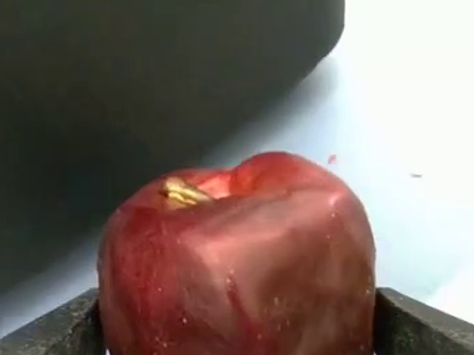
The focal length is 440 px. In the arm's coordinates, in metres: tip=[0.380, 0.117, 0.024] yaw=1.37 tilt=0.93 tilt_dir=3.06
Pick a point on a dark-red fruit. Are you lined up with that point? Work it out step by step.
Dark-red fruit: at (237, 317)
Where the gripper would land if lowered straight down: (241, 316)
Gap right in the image: about 0.002 m
Gap up in the image: about -0.013 m
Image right, in the arm's axes = (cos(yaw), sin(yaw)) = (cos(1.37), sin(1.37)) = (0.199, 0.980)
Image up, in the arm's axes = (-sin(yaw), cos(yaw)) = (-0.980, 0.199)
Move = gap right * image right + gap up * image up = 0.002 * (0.199, 0.980) + (-0.013) * (-0.980, 0.199) = (0.013, -0.001) m
New position = tip + move = (0.380, 0.117) + (0.013, -0.001) = (0.393, 0.116) m
Length of the move = sqrt(0.013^2 + (-0.001)^2) = 0.013 m
Lined up (within 0.02 m)? 0.013 < 0.02, so yes
